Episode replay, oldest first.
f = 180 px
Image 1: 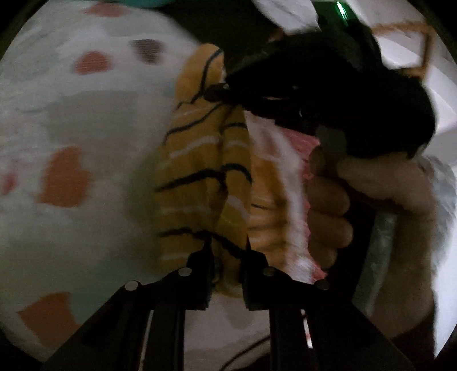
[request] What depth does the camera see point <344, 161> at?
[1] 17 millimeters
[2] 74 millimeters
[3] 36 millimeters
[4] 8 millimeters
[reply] 2
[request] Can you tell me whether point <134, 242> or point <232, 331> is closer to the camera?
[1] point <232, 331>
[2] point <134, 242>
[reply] 2
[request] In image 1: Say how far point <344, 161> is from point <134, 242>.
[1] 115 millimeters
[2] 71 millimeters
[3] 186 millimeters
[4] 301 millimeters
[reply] 3
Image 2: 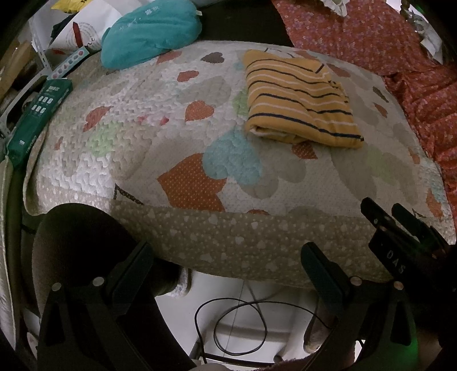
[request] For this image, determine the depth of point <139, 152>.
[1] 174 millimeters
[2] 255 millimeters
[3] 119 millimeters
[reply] 2
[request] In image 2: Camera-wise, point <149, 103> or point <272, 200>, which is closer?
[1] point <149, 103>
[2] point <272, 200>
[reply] 2
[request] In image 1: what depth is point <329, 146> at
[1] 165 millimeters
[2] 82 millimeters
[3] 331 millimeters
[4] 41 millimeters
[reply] 2
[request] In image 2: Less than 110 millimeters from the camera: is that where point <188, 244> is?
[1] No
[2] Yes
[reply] 1
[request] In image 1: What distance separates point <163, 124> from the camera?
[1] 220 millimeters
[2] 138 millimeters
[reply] 1
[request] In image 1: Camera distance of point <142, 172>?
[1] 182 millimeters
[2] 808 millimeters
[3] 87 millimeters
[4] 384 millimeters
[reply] 1
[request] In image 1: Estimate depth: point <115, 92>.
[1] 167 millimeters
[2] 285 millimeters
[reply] 1
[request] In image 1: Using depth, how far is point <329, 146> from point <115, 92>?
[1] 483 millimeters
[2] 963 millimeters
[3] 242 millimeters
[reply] 3
